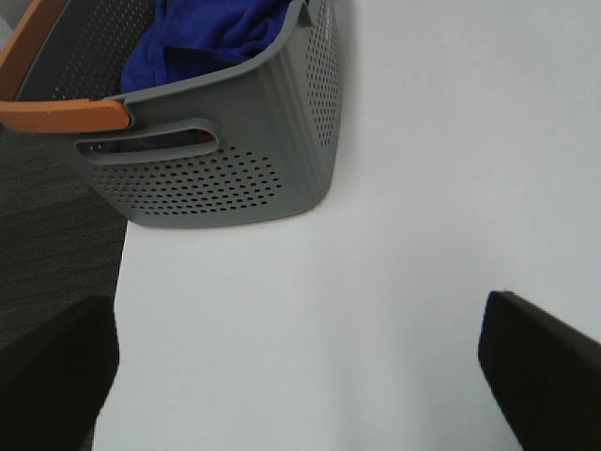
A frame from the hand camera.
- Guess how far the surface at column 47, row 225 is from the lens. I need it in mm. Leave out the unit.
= 1522
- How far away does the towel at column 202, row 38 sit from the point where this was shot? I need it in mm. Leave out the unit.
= 536
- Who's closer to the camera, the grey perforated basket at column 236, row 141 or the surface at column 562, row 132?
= grey perforated basket at column 236, row 141
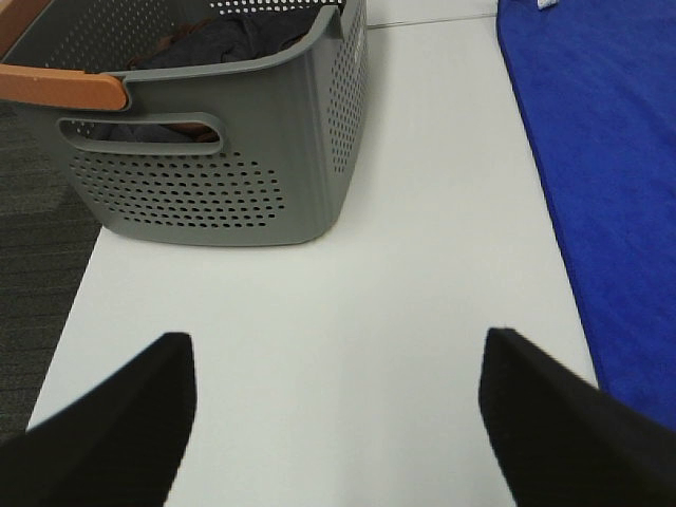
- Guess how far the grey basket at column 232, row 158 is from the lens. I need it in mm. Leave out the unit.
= 375
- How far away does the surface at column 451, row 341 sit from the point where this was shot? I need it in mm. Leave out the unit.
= 390
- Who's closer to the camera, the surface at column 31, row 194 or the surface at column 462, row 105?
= surface at column 462, row 105
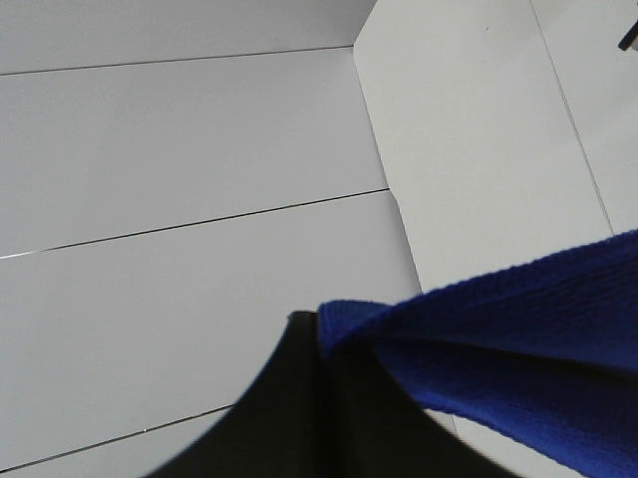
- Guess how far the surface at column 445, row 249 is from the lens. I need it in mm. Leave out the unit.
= 1015
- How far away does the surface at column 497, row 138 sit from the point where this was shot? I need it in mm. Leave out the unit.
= 797
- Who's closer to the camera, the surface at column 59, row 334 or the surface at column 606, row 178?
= surface at column 606, row 178
